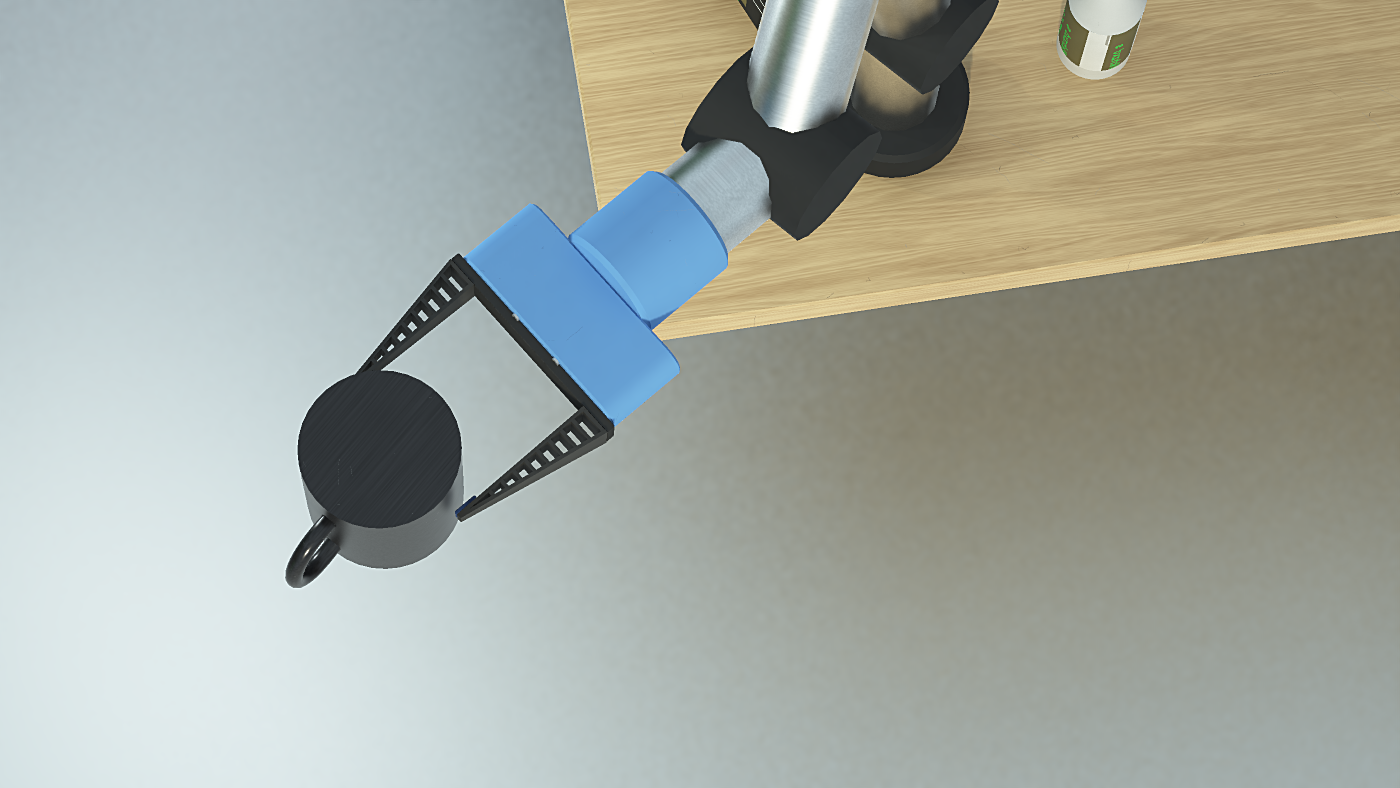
Operator: Which is further off, point x=341, y=568 or the mug seen at x=377, y=474?
A. point x=341, y=568
B. the mug seen at x=377, y=474
Robot: A.
Operator: how far away is point x=733, y=82 from the camera in this shot
A. 2.10 meters
B. 0.49 meters
C. 1.01 meters
D. 4.36 meters
Robot: A.
Operator: How far from the camera would you say point x=858, y=91 is?
A. 4.28 meters
B. 2.45 meters
Robot: B.
Operator: Compare point x=881, y=117 with point x=1368, y=561: which one is closer to the camera?
A. point x=881, y=117
B. point x=1368, y=561
Robot: A.
Operator: camera to point x=908, y=103 distance pls
A. 8.72 meters
B. 4.61 meters
C. 2.43 meters
Robot: C.
Operator: Point x=374, y=117 is how far from the camera?
A. 3.27 meters
B. 5.25 meters
Robot: A.
